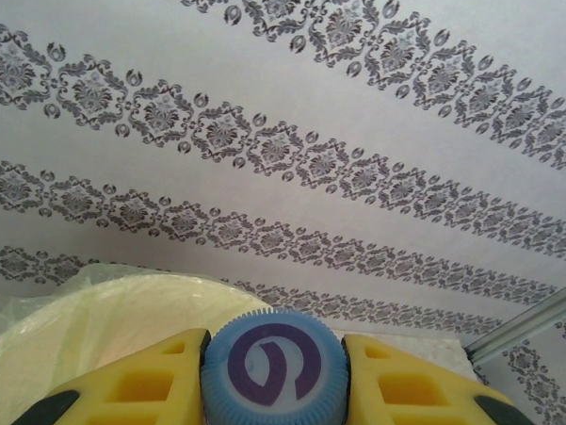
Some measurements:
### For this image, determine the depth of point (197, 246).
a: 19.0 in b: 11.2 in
a

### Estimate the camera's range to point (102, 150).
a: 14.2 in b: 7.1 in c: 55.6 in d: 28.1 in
a

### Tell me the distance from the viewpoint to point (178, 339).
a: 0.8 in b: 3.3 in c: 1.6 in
b

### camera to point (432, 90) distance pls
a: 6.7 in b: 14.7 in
b

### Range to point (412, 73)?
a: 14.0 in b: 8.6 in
a

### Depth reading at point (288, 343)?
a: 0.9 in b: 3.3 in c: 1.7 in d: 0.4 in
b

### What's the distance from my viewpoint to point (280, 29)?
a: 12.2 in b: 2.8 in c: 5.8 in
a

